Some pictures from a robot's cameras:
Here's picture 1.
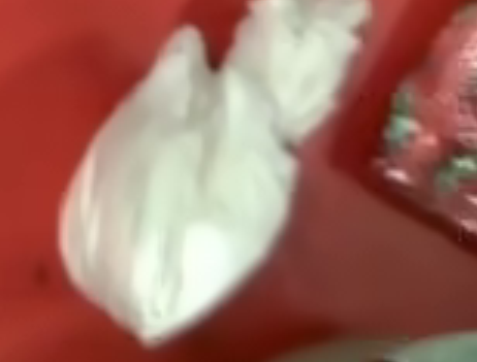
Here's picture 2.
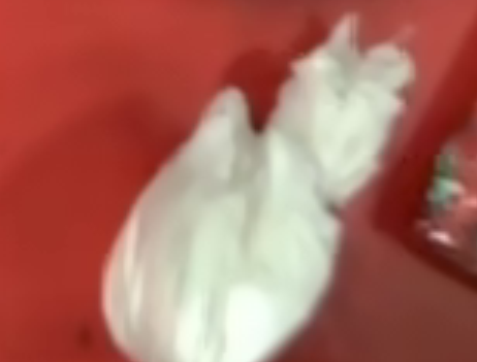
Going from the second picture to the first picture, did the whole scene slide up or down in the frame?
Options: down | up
up
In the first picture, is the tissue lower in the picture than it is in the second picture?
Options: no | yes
no
